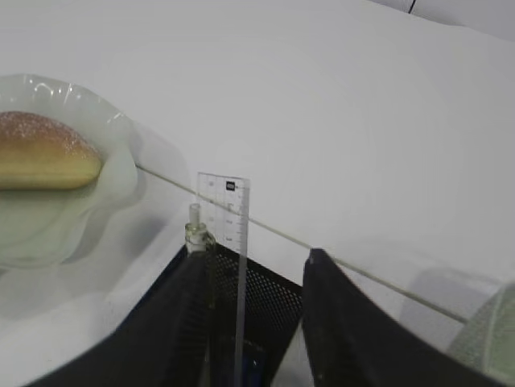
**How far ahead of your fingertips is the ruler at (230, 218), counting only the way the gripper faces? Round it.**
8 cm

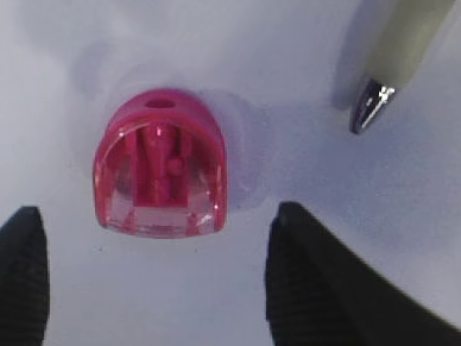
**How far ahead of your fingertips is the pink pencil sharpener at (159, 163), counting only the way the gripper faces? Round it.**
3 cm

